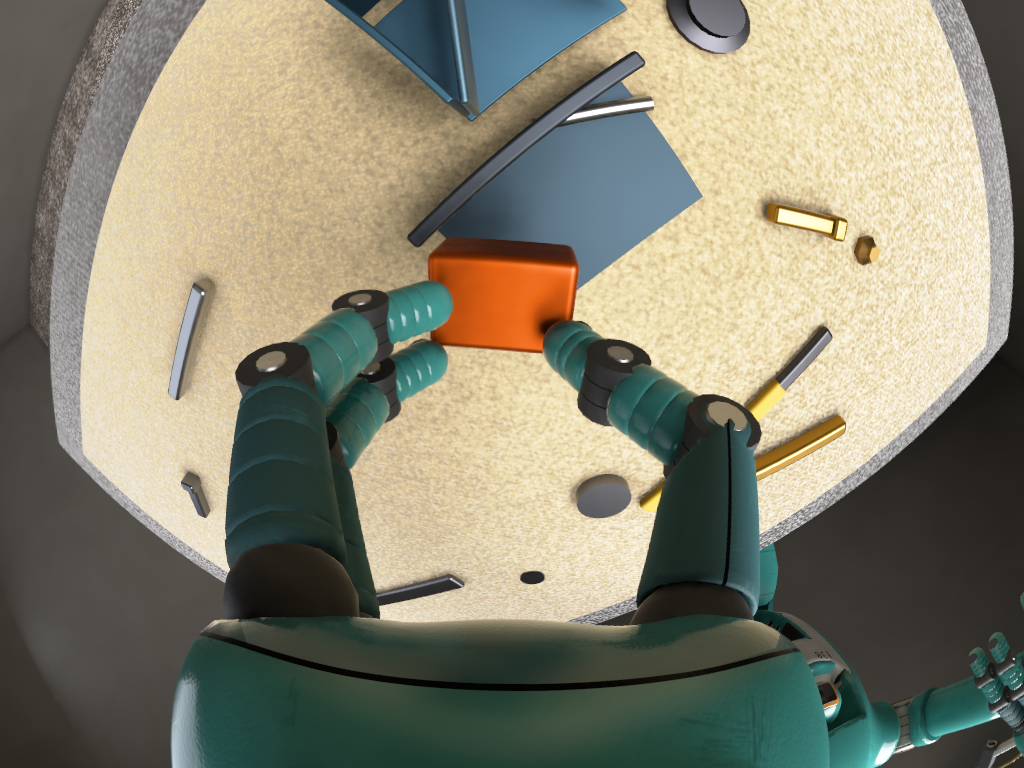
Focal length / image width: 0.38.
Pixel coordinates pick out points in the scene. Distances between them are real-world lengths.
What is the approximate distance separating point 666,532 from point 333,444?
7.5 centimetres

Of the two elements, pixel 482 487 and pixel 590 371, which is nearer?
pixel 590 371

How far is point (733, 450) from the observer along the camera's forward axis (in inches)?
2.82

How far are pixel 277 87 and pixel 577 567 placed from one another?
0.457 metres

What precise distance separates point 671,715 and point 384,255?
216 millimetres

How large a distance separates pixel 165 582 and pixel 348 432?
2041 millimetres

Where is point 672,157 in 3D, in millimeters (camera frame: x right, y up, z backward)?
(82, 116, -165)

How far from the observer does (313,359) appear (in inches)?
3.05

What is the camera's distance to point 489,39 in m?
0.131

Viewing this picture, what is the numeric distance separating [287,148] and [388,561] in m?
0.375

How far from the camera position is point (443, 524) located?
32.4 cm

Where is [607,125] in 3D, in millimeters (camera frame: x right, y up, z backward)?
(47, 127, -158)

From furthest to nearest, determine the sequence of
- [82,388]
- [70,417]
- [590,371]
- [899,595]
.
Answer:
[899,595] > [70,417] > [82,388] > [590,371]

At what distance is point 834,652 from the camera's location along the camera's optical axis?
39.1 cm

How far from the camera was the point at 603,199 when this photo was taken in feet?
0.591

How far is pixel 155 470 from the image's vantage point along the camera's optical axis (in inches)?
12.22

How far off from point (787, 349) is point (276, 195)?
33.9 cm

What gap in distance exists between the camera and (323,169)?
16.8 centimetres

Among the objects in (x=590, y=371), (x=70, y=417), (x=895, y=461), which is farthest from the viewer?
(x=895, y=461)

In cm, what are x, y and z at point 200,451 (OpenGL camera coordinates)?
(-29.8, -6.5, -28.6)

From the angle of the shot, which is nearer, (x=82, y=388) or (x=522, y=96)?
(x=522, y=96)

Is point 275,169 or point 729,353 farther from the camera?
point 729,353

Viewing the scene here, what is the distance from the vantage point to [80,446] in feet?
1.037
